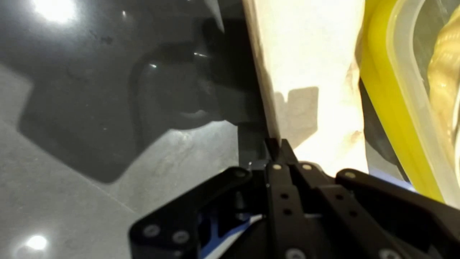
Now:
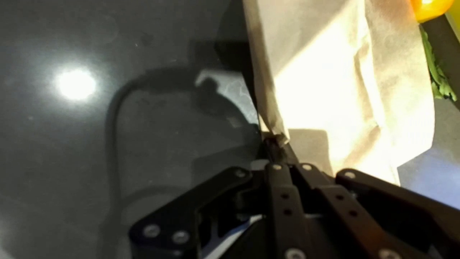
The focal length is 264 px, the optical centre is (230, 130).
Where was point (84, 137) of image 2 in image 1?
[30, 51]
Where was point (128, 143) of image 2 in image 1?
[71, 67]
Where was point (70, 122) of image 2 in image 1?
[19, 34]
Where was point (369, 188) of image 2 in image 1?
on the gripper
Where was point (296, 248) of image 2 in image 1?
on the gripper
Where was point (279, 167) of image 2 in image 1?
on the gripper
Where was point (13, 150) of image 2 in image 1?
out of view
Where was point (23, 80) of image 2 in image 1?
out of view
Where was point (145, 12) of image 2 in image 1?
out of view
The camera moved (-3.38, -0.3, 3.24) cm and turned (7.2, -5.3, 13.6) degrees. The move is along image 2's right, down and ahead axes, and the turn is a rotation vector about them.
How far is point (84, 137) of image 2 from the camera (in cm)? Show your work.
Match in image 1: (30, 51)
Lens distortion: small
With the camera's turn undone = (30, 51) rotated by (-7.2, 5.3, -13.6) degrees = (61, 132)
Disparity in x = 61 - 84 = -23 px
Pixels from centre = 61 - 230 = -169 px
Depth = (focal length · move right - pixels from centre · move ahead) / disparity = (264 · (-3.38) - (-169) · 3.24) / (-23) = (-892.32 - (-547.56)) / (-23) = -344.76 / (-23) = 15.0 cm
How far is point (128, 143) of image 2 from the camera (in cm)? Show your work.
Match in image 1: (71, 67)
Lens distortion: small
With the camera's turn undone = (71, 67) rotated by (-7.2, 5.3, -13.6) degrees = (98, 137)
Disparity in x = 98 - 128 = -30 px
Pixels from centre = 98 - 230 = -132 px
Depth = (focal length · move right - pixels from centre · move ahead) / disparity = (264 · (-3.38) - (-132) · 3.24) / (-30) = (-892.32 - (-427.68)) / (-30) = -464.64 / (-30) = 15.5 cm
